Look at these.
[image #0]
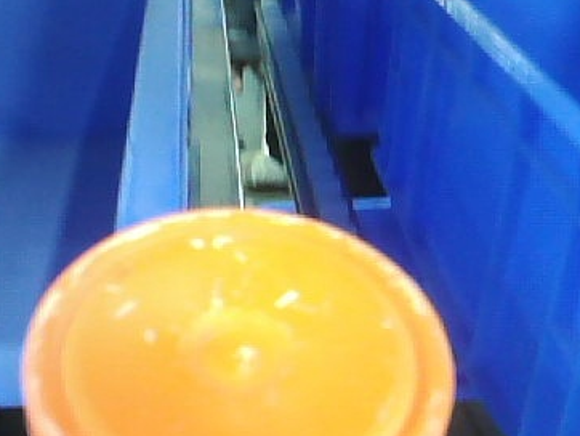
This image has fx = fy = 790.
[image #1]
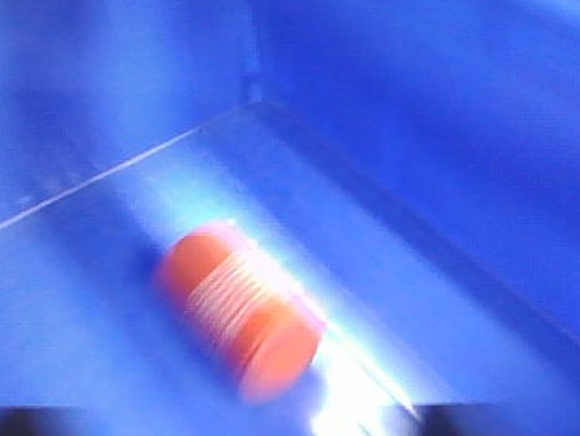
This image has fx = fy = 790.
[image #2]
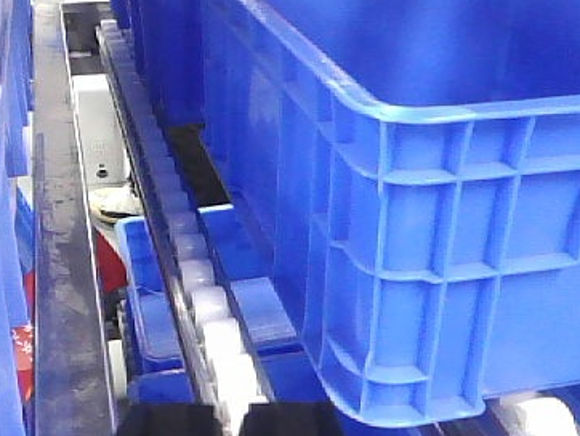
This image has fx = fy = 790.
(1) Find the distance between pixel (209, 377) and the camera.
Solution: 413 mm.
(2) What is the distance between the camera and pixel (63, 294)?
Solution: 440 mm.
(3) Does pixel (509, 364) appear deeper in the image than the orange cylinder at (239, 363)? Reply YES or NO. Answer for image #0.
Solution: YES.
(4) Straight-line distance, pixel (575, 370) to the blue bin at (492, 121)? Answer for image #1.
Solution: 120 mm.
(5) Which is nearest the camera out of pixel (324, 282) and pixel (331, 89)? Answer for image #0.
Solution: Pixel (324, 282).
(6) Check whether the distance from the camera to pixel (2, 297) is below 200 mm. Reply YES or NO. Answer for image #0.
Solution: NO.
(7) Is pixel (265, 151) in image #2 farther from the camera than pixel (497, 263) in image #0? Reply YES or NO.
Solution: YES.
